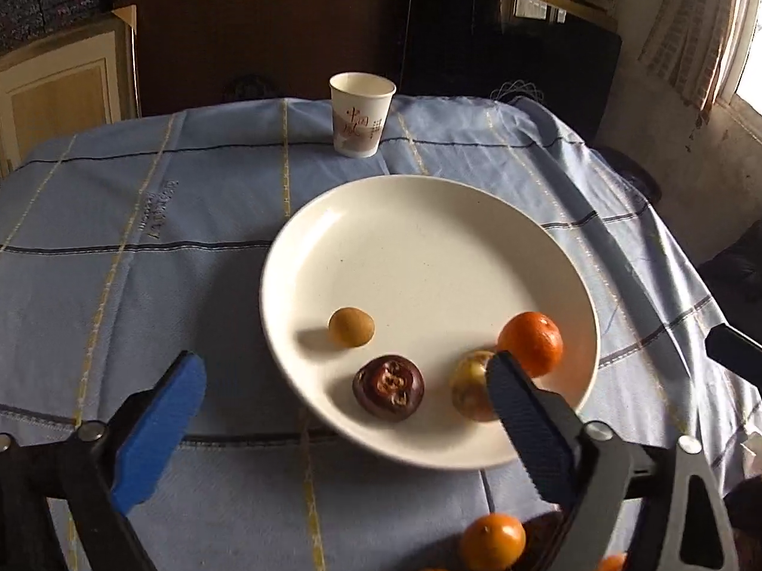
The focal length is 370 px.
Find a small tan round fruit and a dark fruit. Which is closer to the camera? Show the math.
Small tan round fruit: pixel (351, 327), depth ≈ 22.9 cm
Dark fruit: pixel (387, 386), depth ≈ 20.2 cm
Depths: 20.2 < 22.9
Closer to the camera: dark fruit
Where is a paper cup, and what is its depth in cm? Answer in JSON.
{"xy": [361, 98], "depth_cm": 35.4}
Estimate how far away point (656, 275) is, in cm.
32.2
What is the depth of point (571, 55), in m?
1.070
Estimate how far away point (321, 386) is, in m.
0.209
